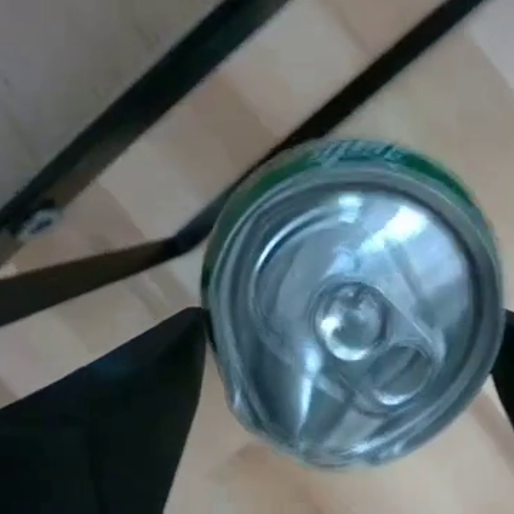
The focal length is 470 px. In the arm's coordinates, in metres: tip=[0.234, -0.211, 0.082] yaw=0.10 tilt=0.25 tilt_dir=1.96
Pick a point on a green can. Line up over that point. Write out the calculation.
Green can: at (351, 323)
Spot straight below the gripper: (360, 334)
Gap right in the image ≈ -0.002 m
Gap up in the image ≈ 0.007 m
Image right, in the arm's axes = (cos(yaw), sin(yaw)) = (cos(0.10), sin(0.10)) = (0.995, 0.100)
Image up, in the arm's axes = (-sin(yaw), cos(yaw)) = (-0.100, 0.995)
Move = gap right · image right + gap up · image up = -0.002 · (0.995, 0.100) + 0.007 · (-0.100, 0.995) = (-0.003, 0.007) m
Goal = tip + move = (0.234, -0.211) + (-0.003, 0.007) = (0.231, -0.204) m
Distance to move = √((-0.003)² + 0.007²) = 0.008 m
Lined up already (within 0.02 m)? 0.008 < 0.02, so yes
